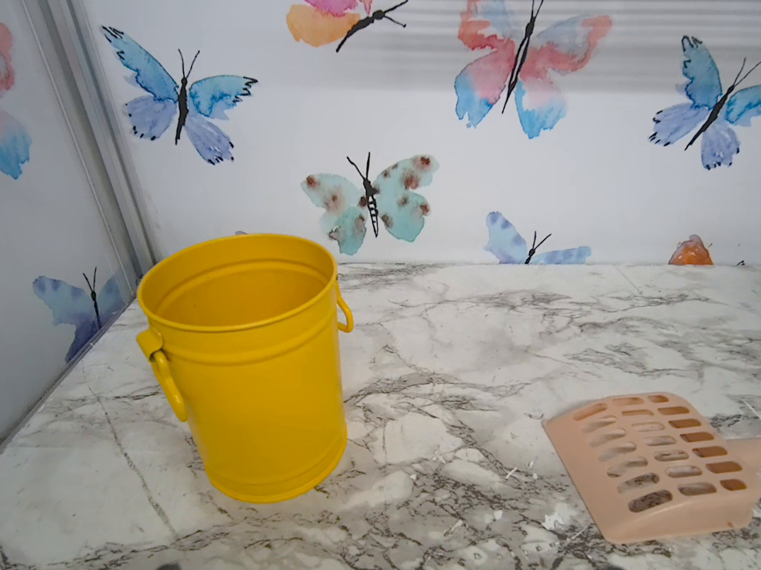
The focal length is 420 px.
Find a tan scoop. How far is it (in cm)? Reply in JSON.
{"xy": [666, 480], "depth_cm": 22.9}
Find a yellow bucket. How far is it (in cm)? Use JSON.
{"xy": [238, 343], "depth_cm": 17.8}
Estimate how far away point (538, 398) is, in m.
0.31
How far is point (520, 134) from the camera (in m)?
0.44
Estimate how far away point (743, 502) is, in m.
0.22
